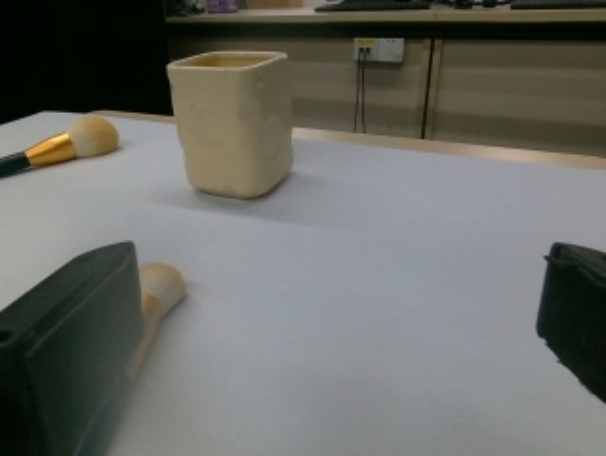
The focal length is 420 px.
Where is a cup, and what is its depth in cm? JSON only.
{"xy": [231, 98], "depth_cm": 30.7}
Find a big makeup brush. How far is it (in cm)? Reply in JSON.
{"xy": [88, 140], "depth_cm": 45.4}
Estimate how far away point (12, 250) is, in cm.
30.1
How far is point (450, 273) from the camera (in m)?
0.257
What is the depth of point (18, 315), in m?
0.062
